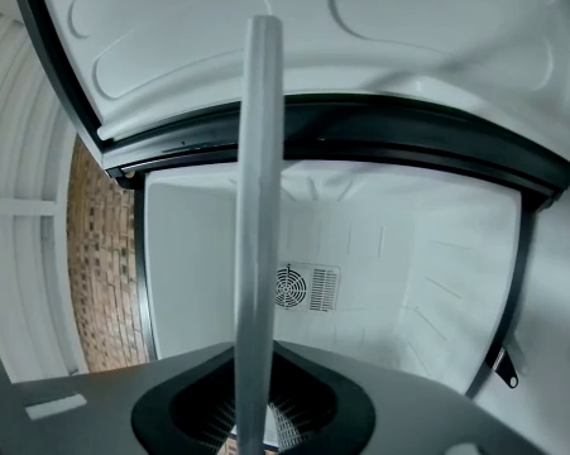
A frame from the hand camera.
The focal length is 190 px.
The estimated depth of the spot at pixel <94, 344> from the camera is 68.1 cm.
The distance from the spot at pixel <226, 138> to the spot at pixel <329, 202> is 26.2 cm.
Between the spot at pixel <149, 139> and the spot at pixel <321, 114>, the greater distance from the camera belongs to the spot at pixel <149, 139>.
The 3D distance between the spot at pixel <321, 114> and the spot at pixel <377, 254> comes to 30.8 cm.
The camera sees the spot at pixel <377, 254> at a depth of 34.4 cm.
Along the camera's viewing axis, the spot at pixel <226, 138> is 11.7 cm out.
